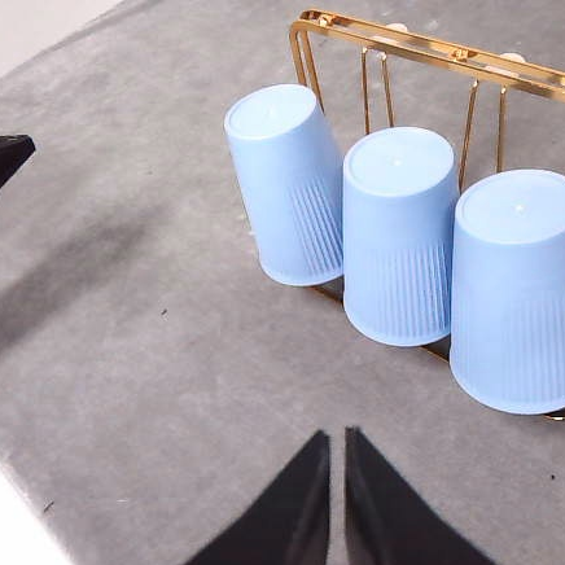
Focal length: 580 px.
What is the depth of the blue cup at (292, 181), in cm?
35.0
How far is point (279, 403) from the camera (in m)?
0.394
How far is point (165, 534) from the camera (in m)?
0.355
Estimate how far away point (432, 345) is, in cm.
39.9
